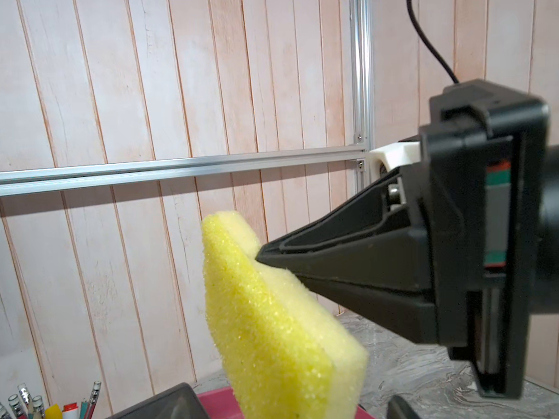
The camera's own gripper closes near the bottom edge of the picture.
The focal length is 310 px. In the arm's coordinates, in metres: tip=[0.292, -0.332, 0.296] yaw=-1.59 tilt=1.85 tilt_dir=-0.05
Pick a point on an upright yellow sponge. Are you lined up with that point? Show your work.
Upright yellow sponge: pixel (282, 358)
Where the gripper would land if it went straight down: (286, 410)
Error right in the picture ≈ 0.000 m
Error up in the picture ≈ 0.009 m
Picture right, in the arm's axes = (cos(yaw), sin(yaw)) = (cos(-1.59), sin(-1.59)) = (-0.019, -1.000)
Picture up, in the arm's axes = (-sin(yaw), cos(yaw)) = (1.000, -0.019)
Move = error right × picture right + error up × picture up = 0.000 × (-0.019, -1.000) + 0.009 × (1.000, -0.019) = (0.009, 0.000) m
New position = tip + move = (0.292, -0.332) + (0.009, 0.000) = (0.301, -0.332) m
Distance to move = √(0.009² + 0.000²) = 0.009 m
Lined up (within 0.02 m)? 0.009 < 0.02, so yes
